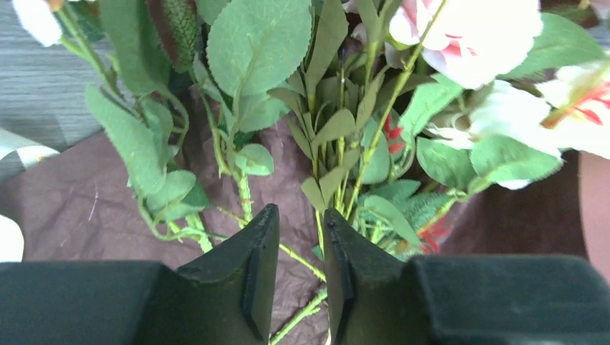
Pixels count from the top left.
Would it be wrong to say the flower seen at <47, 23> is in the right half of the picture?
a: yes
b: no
a
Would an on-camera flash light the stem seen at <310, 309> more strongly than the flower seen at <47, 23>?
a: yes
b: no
b
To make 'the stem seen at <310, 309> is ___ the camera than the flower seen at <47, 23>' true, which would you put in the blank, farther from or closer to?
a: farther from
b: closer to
a
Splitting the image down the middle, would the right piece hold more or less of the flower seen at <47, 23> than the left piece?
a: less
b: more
a
